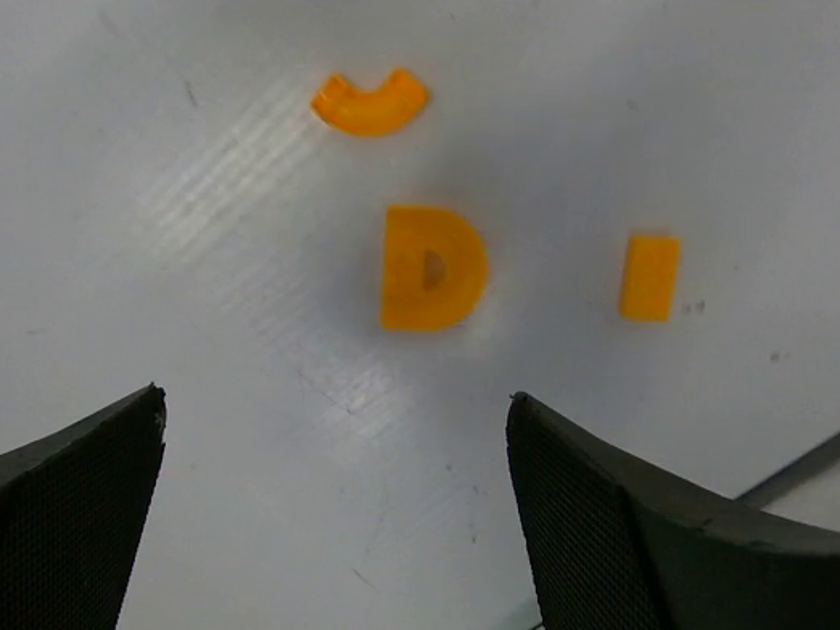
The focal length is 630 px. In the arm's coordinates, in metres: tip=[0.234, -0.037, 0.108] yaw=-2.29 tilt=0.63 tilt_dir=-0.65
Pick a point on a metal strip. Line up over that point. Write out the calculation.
Metal strip: pixel (811, 463)
Going straight down, the gripper lands at: (359, 307)
Error right in the picture: about 0.191 m
Error up in the picture: about -0.064 m
Picture right, in the arm's axes = (cos(yaw), sin(yaw)) = (cos(-2.29), sin(-2.29)) = (-0.659, -0.752)
Picture up, in the arm's axes = (-sin(yaw), cos(yaw)) = (0.752, -0.659)
Move = error right * picture right + error up * picture up = 0.191 * (-0.659, -0.752) + (-0.064) * (0.752, -0.659) = (-0.174, -0.101) m
Goal = tip + move = (0.234, -0.037) + (-0.174, -0.101) = (0.060, -0.138) m
Distance to move = sqrt((-0.174)^2 + (-0.101)^2) = 0.201 m
Lined up to begin with (within 0.02 m)? 0.201 >= 0.02, so no
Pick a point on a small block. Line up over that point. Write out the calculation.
Small block: pixel (647, 275)
Going straight down, the gripper lands at: (359, 307)
Error right in the picture: about 0.109 m
Error up in the picture: about 0.015 m
Picture right, in the arm's axes = (cos(yaw), sin(yaw)) = (cos(-2.29), sin(-2.29)) = (-0.659, -0.752)
Picture up, in the arm's axes = (-sin(yaw), cos(yaw)) = (0.752, -0.659)
Move = error right * picture right + error up * picture up = 0.109 * (-0.659, -0.752) + 0.015 * (0.752, -0.659) = (-0.061, -0.092) m
Goal = tip + move = (0.234, -0.037) + (-0.061, -0.092) = (0.173, -0.129) m
Distance to move = sqrt((-0.061)^2 + (-0.092)^2) = 0.110 m
Lined up to begin with (within 0.02 m)? 0.110 >= 0.02, so no
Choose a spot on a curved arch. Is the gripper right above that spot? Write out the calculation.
Curved arch: pixel (370, 102)
Going straight down, the gripper lands at: (359, 307)
Error right in the picture: about 0.004 m
Error up in the picture: about 0.078 m
Picture right, in the arm's axes = (cos(yaw), sin(yaw)) = (cos(-2.29), sin(-2.29)) = (-0.659, -0.752)
Picture up, in the arm's axes = (-sin(yaw), cos(yaw)) = (0.752, -0.659)
Move = error right * picture right + error up * picture up = 0.004 * (-0.659, -0.752) + 0.078 * (0.752, -0.659) = (0.056, -0.054) m
Goal = tip + move = (0.234, -0.037) + (0.056, -0.054) = (0.290, -0.091) m
Distance to move = sqrt(0.056^2 + (-0.054)^2) = 0.078 m
Lined up (within 0.02 m)? 0.078 >= 0.02, so no
